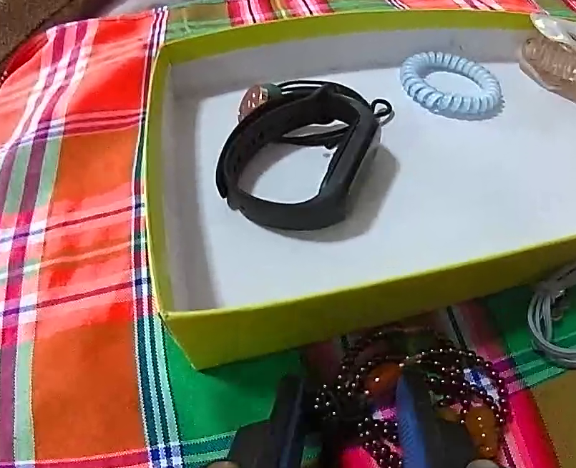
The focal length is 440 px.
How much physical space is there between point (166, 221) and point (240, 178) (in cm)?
4.3

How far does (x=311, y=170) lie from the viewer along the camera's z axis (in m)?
0.176

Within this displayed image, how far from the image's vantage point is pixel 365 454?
0.111m

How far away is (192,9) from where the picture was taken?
278mm

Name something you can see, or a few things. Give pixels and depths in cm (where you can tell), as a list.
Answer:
- black wristband (299,169): 17.7 cm
- pale blue spiral hair tie (450,84)
- shallow yellow-green cardboard tray (427,283): 11.5 cm

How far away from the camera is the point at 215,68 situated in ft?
0.685

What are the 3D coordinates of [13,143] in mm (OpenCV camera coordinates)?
(-150, -51, 202)

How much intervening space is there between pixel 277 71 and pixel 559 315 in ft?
0.566

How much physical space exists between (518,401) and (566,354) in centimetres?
2.3

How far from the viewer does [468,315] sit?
137 mm

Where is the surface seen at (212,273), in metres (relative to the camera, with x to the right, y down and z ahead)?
(-0.026, 0.013, 0.150)

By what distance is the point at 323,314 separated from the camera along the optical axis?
116 millimetres

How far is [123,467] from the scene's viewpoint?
0.366 ft

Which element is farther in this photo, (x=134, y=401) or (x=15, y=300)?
(x=15, y=300)

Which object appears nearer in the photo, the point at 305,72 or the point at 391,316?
the point at 391,316

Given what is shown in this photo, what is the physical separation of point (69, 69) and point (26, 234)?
13.4cm

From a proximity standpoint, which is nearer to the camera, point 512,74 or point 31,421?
point 31,421

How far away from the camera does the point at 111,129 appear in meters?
0.204
